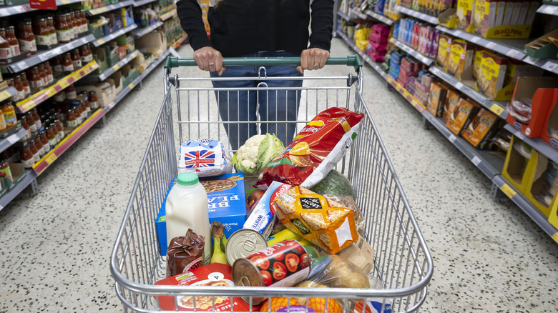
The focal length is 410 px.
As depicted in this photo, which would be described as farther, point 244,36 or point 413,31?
point 413,31

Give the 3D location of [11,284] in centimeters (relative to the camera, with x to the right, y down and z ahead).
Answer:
(-121, 58, 183)

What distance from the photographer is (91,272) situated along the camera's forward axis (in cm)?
190

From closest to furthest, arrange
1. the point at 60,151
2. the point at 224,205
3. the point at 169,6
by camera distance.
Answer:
the point at 224,205 < the point at 60,151 < the point at 169,6

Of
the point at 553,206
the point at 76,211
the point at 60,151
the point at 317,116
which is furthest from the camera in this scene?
the point at 60,151

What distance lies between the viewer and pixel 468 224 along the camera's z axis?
2.31 metres

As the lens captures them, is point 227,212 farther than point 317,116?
No

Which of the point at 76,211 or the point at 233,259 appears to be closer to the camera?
the point at 233,259

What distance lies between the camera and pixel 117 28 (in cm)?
430

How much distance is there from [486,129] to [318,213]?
2.30 m

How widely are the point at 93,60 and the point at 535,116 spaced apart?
343 cm

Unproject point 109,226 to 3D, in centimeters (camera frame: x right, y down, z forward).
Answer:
(-94, 39, 225)

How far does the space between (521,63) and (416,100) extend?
4.71 feet

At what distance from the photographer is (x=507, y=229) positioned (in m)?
2.28

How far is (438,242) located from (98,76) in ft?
10.6

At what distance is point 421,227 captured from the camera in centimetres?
227

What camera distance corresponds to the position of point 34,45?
2670mm

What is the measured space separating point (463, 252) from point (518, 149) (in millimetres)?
782

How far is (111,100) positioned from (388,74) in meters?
3.15

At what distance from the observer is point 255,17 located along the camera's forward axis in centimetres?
164

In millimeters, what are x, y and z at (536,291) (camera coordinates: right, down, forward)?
(1149, 606, 1816)

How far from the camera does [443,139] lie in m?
3.54

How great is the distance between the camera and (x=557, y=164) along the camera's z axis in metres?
2.10
